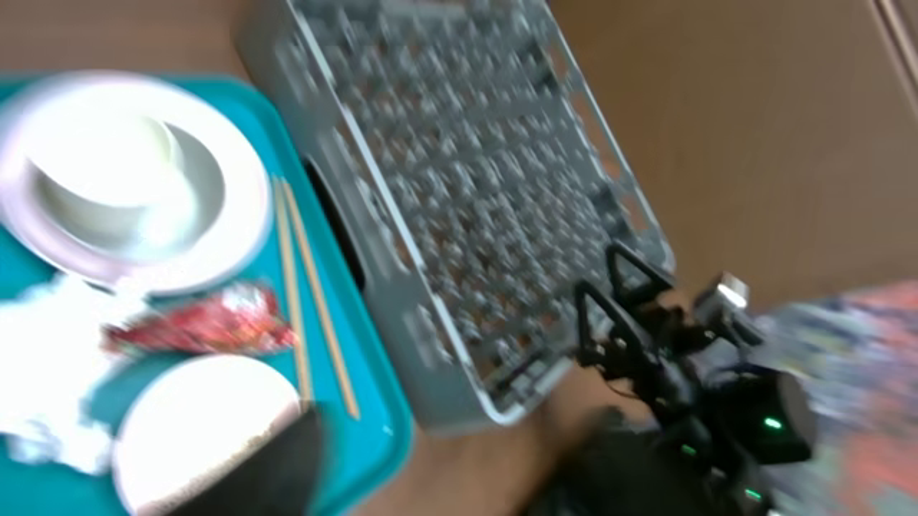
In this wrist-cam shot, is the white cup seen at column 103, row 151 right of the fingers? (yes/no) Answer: No
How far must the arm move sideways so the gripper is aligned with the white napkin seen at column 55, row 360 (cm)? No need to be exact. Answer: 26 cm left
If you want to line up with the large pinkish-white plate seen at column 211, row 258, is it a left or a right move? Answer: Left
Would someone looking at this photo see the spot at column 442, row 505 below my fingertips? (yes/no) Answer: Yes
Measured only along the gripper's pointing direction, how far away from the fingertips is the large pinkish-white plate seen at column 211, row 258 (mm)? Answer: Roughly 279 mm
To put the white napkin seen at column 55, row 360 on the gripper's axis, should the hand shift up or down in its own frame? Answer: Down
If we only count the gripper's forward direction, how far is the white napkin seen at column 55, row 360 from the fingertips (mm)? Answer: Roughly 166 mm
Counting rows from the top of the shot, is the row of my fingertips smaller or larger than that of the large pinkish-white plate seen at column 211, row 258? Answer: Larger
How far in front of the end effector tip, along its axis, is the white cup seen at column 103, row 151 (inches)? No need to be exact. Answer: Roughly 9 in
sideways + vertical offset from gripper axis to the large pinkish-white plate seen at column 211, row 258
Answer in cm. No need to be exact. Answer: 21 cm left; 10 cm down
